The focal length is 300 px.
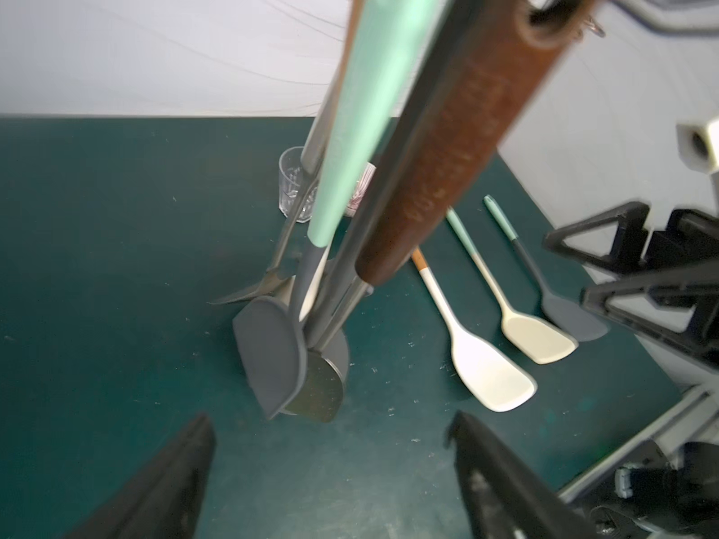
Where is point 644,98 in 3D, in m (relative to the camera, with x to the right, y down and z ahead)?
(0.517, -0.293, 0.592)

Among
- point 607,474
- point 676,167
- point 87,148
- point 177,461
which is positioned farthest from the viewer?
point 676,167

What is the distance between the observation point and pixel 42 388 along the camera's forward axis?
293mm

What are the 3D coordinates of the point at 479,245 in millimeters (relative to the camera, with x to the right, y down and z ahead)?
(231, -45, 613)

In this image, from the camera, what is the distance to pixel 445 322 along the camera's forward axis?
502mm

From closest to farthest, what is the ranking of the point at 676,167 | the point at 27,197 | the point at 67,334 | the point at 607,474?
the point at 67,334, the point at 27,197, the point at 607,474, the point at 676,167

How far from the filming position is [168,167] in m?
0.466

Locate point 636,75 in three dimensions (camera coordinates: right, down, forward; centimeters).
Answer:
(50.6, -33.5, 59.2)

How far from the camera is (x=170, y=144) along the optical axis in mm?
486

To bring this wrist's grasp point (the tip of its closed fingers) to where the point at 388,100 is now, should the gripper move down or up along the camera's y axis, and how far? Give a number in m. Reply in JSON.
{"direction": "up", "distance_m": 0.093}

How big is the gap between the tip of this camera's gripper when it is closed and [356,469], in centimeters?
31.7

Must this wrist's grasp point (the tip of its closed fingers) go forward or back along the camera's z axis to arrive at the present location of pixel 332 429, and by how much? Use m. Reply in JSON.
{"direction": "forward", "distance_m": 0.277}

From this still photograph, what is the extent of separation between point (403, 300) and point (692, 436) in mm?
521

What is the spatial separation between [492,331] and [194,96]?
65.0cm

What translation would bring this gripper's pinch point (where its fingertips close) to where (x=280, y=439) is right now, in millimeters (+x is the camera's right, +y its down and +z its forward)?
(-85, 137, 253)

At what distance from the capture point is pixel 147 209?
422 millimetres

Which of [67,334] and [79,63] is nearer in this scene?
[67,334]

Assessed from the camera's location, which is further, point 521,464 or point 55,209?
point 55,209

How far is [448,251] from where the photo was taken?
579mm

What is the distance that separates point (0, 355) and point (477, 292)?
64.9 centimetres

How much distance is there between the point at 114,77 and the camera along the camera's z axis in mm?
432

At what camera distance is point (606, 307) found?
229 millimetres

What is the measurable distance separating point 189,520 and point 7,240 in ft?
1.598

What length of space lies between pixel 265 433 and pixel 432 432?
0.217m

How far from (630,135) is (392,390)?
64.7 centimetres

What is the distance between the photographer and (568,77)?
679 mm

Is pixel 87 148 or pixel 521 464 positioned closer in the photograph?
pixel 521 464
